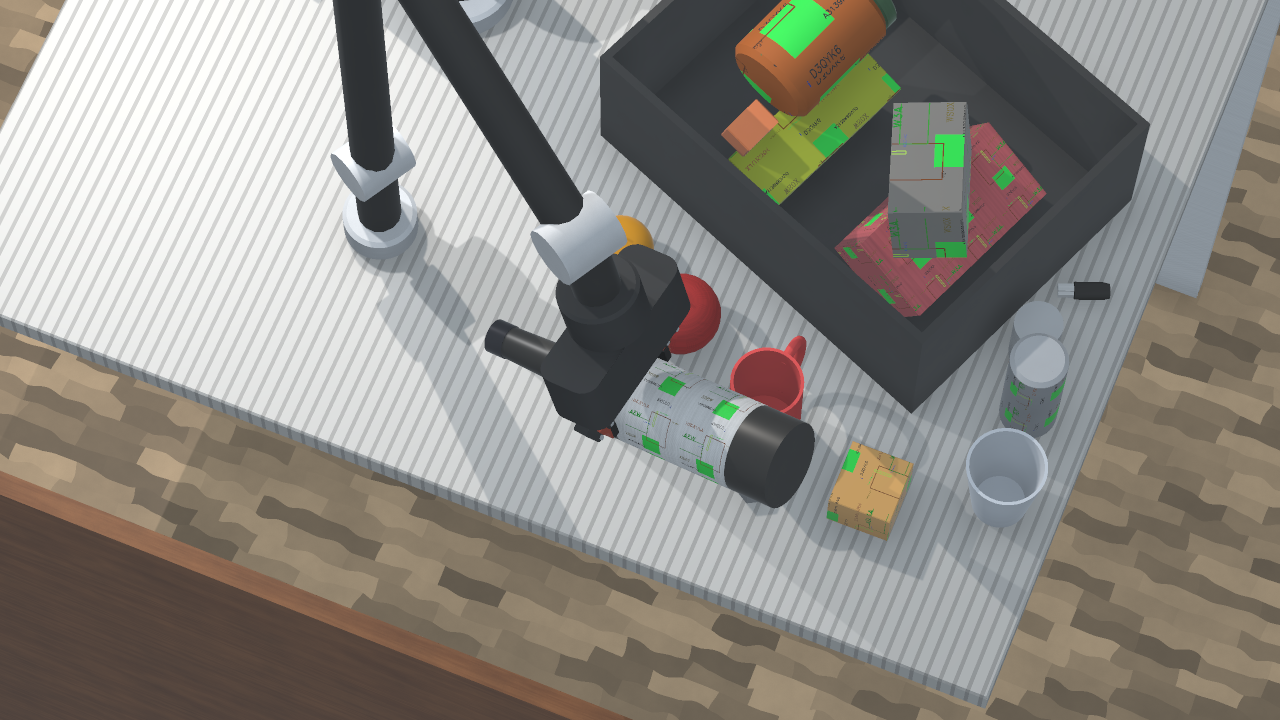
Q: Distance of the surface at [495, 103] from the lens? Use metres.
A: approx. 3.68 m
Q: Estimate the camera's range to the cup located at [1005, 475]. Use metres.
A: approx. 4.24 m
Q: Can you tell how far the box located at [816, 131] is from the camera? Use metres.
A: approx. 4.26 m
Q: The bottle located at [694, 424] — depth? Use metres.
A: approx. 3.85 m
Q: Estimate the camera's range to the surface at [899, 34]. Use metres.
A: approx. 4.41 m
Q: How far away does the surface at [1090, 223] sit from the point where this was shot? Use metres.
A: approx. 4.29 m
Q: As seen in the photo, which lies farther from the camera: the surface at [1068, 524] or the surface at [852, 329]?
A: the surface at [1068, 524]
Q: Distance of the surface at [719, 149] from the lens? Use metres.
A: approx. 4.37 m
